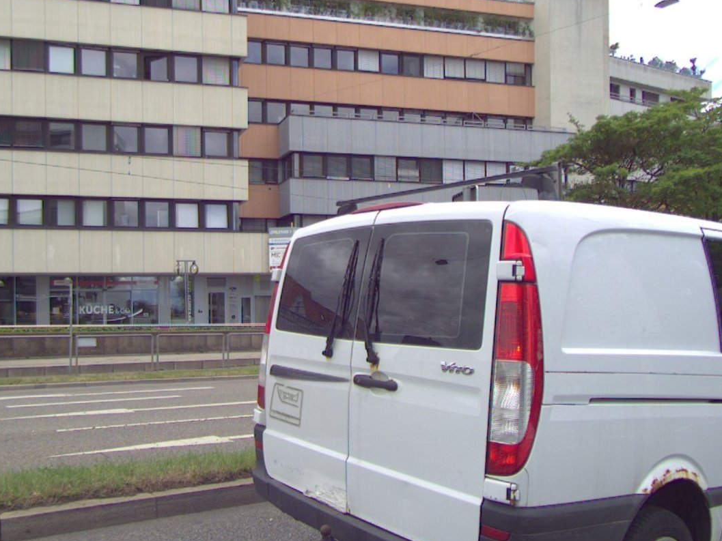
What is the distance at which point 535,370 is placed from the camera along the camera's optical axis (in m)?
2.51

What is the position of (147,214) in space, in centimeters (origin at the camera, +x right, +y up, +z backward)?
(-1202, 308, -3669)

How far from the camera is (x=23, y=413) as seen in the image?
28.0 ft

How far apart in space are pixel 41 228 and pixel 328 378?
109ft

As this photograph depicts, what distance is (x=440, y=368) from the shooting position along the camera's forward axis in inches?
96.1

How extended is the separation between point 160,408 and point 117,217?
29152 mm

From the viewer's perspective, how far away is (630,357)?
9.45 feet

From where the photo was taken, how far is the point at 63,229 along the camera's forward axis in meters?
32.4

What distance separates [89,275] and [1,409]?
2791cm

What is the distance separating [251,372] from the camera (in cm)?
324

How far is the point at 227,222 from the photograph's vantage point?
119ft

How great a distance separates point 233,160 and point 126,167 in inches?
227

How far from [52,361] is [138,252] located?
56.0ft

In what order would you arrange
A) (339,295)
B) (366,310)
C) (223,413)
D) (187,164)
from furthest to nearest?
(187,164)
(223,413)
(339,295)
(366,310)

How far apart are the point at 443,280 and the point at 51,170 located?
34.1 metres

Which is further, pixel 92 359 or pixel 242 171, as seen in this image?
pixel 242 171

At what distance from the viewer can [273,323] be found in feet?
12.0

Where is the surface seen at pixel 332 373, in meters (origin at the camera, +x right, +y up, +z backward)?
(-0.12, -0.41, -2.79)

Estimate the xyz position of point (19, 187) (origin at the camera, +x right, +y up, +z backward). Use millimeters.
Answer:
(-17042, 4030, -31574)

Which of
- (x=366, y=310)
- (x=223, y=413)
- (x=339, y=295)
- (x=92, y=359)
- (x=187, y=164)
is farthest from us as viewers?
(x=187, y=164)

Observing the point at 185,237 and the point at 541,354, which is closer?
the point at 541,354

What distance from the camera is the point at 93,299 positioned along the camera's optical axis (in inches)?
1385

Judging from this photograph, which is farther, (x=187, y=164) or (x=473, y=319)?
(x=187, y=164)
